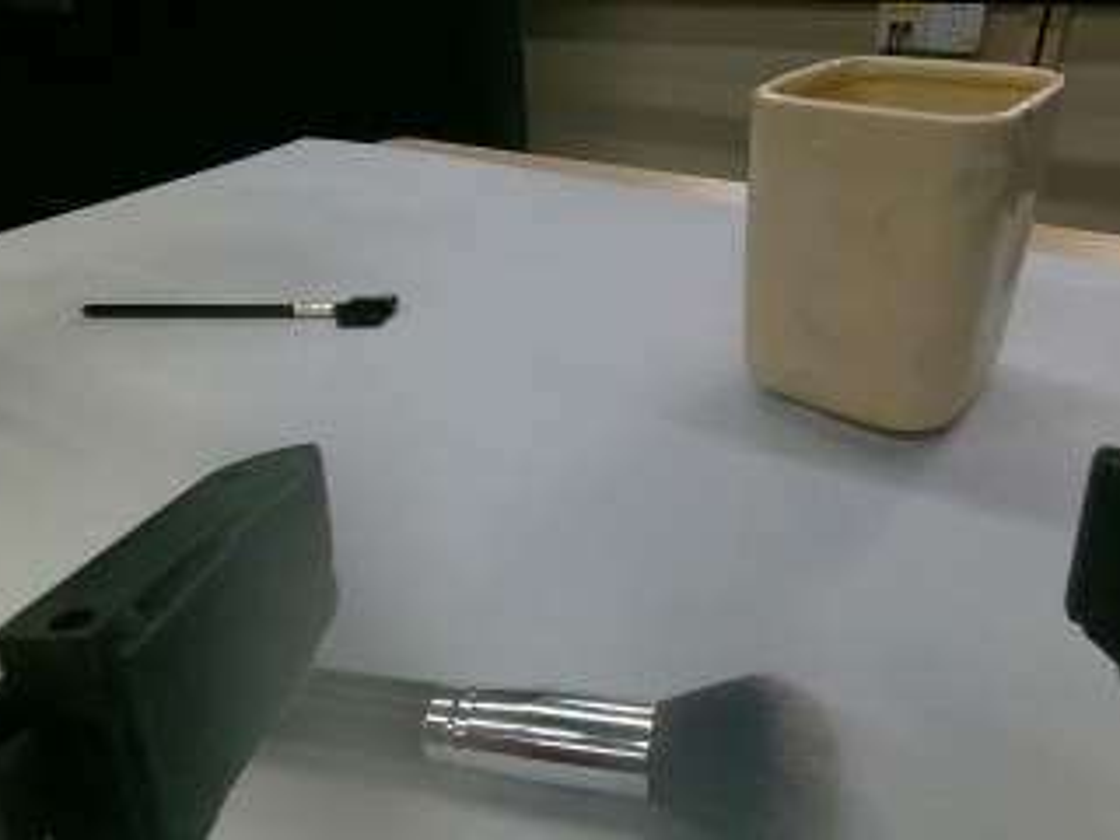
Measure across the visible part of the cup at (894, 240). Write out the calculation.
Actual size ≈ 13.4 cm
Edges: (879, 428), (910, 62)
Size in pixels = √((910 − 879)² + (428 − 62)²) = 367 px
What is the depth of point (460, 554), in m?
0.229
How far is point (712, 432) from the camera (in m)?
0.274
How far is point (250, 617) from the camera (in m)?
0.070
